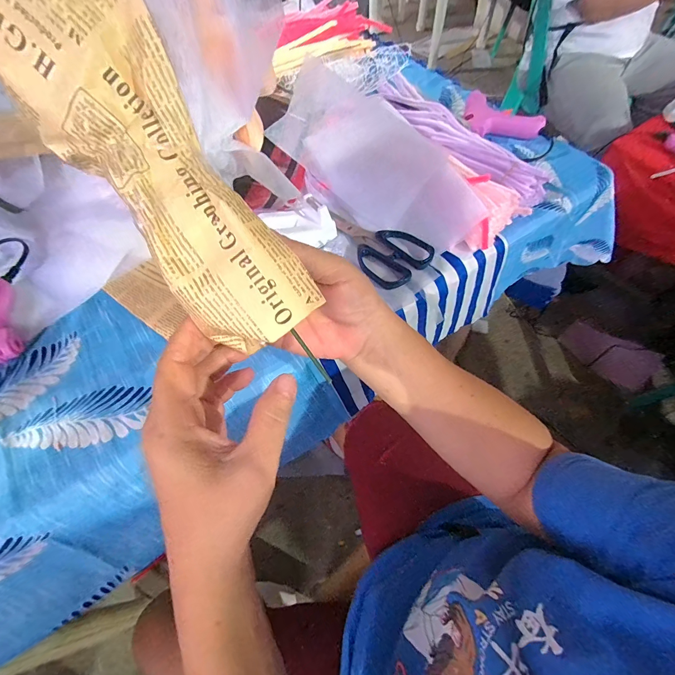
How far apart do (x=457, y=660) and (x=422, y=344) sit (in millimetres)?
209

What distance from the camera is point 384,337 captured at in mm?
248

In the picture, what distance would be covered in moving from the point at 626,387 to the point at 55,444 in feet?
4.427

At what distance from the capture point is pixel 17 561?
27.0cm

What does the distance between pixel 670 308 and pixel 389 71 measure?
1.063m

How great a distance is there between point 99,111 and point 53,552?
0.336 metres

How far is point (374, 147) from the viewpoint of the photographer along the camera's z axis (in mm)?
424

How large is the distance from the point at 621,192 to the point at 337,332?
3.651 ft

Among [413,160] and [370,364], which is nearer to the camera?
[370,364]

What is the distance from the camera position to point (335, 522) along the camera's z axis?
2.867 feet

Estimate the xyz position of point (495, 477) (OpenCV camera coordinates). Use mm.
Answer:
(136, 120, 291)

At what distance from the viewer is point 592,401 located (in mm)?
1048

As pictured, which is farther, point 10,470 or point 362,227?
point 362,227

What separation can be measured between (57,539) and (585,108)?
4.904 feet

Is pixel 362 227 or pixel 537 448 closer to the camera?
pixel 537 448

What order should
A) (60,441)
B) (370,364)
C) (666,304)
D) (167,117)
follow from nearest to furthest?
(167,117)
(370,364)
(60,441)
(666,304)

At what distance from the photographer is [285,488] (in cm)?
90.6

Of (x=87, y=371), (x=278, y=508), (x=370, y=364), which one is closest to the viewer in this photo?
(x=370, y=364)

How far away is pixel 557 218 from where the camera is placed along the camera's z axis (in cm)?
43.1

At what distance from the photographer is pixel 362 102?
1.477 ft

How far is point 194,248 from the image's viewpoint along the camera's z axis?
0.554 feet

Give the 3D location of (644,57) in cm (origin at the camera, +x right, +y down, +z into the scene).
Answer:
(91.6, -83.6, 101.4)

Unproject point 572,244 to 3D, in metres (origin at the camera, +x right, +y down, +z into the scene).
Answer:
(0.351, -0.139, 0.508)
